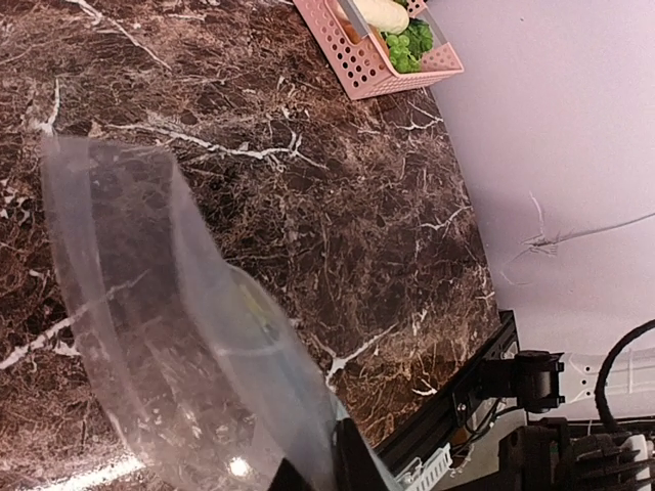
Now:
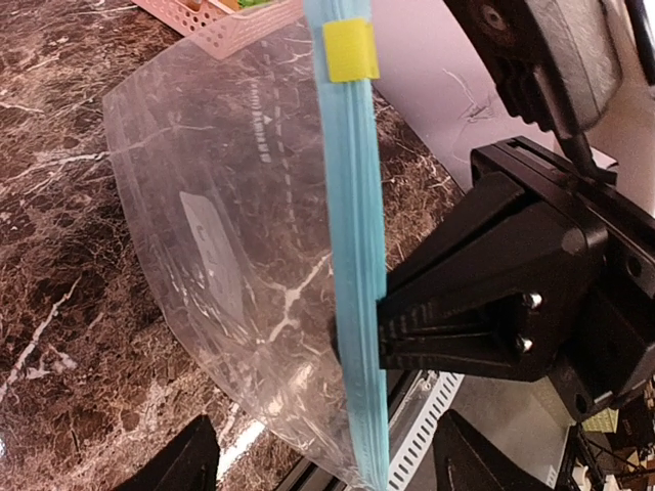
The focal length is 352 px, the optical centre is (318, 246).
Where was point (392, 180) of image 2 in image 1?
[451, 281]
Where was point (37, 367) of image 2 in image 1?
[70, 344]
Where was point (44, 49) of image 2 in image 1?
[193, 2]
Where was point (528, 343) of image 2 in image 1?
out of view
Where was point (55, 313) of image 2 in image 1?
[111, 297]
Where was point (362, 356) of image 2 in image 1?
moved
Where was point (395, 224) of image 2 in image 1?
[439, 324]
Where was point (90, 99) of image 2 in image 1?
[222, 81]
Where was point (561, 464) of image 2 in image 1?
out of view
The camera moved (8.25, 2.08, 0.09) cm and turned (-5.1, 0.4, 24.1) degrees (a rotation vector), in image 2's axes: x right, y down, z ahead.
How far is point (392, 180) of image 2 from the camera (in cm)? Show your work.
Match in image 1: (451, 281)
Lens distortion: too large to triangulate
Depth ≈ 50.1 cm
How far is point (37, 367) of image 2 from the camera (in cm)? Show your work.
Match in image 1: (70, 344)
Lens distortion: too large to triangulate
Depth ≈ 19.5 cm
